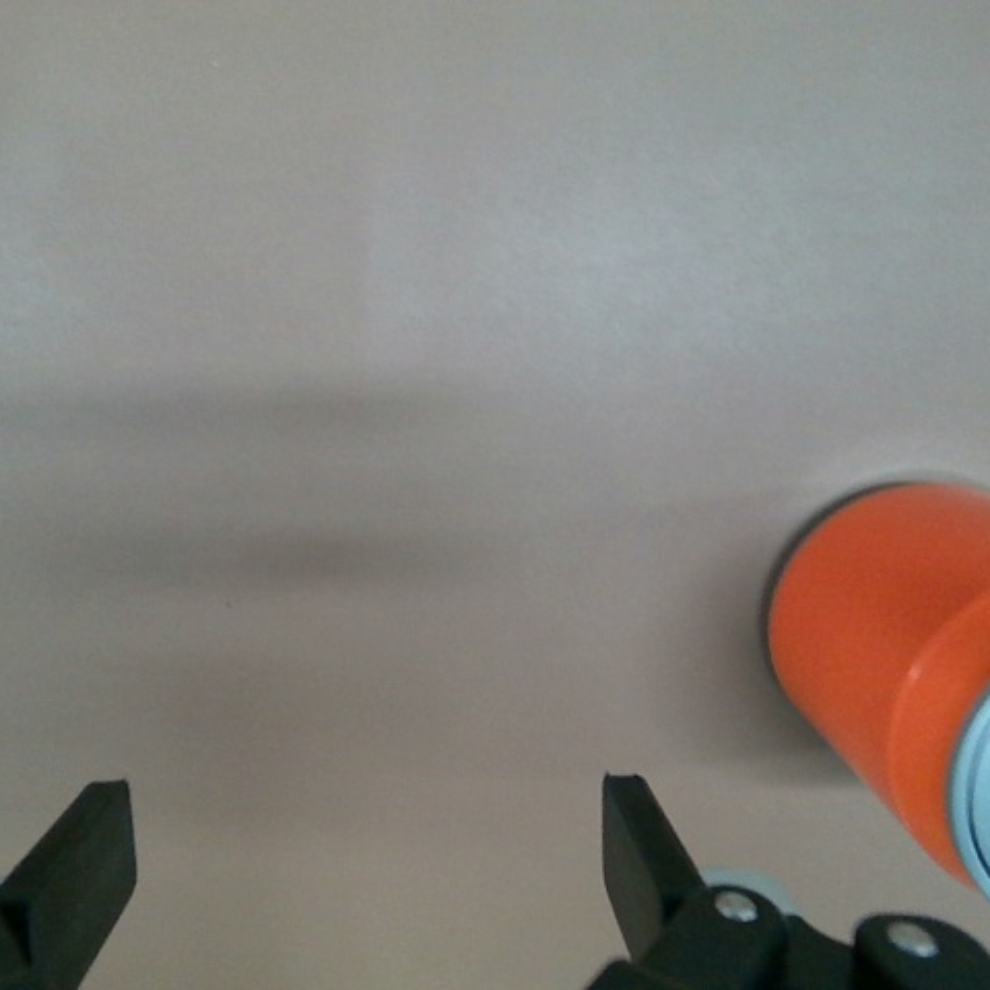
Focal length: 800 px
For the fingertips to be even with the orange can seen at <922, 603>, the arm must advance 8.3 inches.
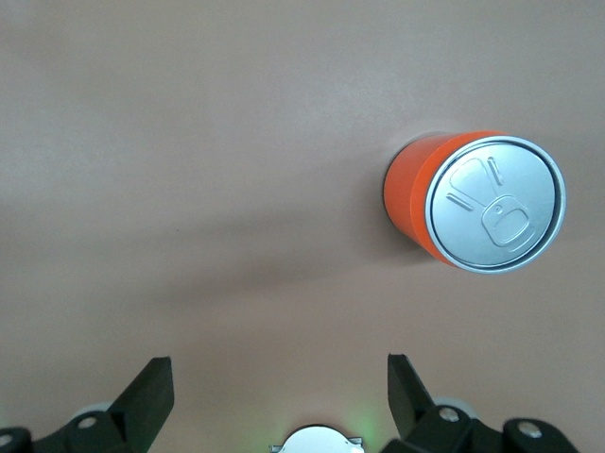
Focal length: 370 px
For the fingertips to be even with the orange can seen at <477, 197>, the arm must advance 10.4 inches.
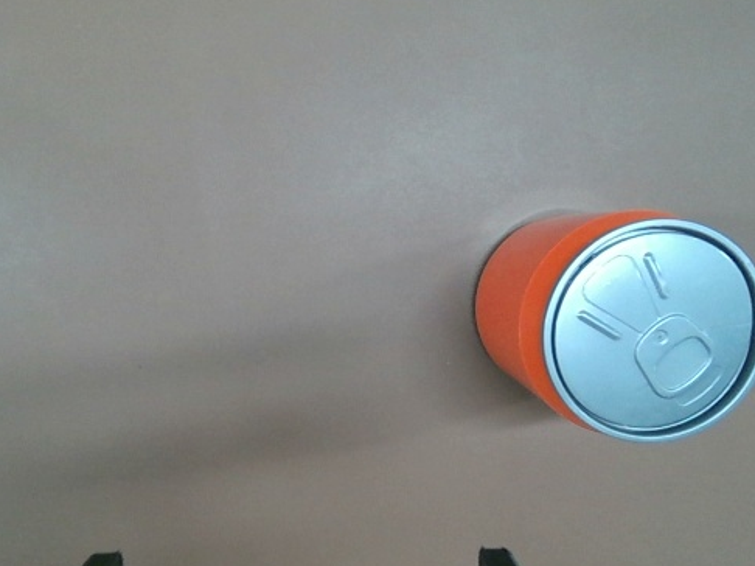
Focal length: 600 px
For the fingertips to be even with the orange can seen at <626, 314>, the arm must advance 10.6 inches.
